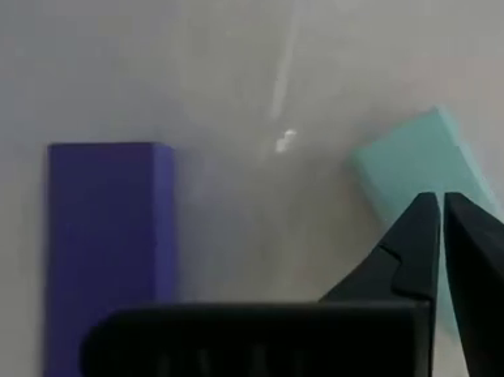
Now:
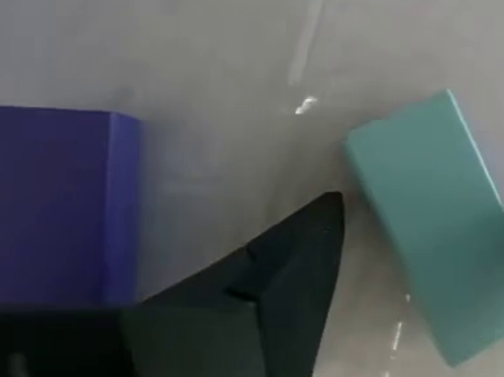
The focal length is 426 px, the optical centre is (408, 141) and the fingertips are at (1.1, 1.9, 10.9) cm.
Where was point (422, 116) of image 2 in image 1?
[418, 129]
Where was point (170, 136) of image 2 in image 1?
[193, 163]
